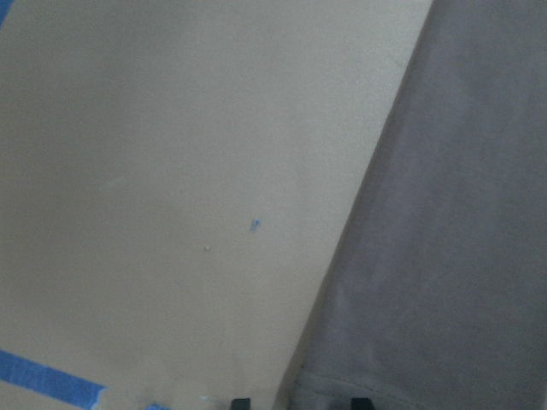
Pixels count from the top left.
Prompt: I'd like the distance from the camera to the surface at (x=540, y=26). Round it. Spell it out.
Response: Seven inches

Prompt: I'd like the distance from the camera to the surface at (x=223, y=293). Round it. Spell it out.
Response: Six inches

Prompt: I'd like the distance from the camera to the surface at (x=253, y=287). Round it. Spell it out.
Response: Six inches

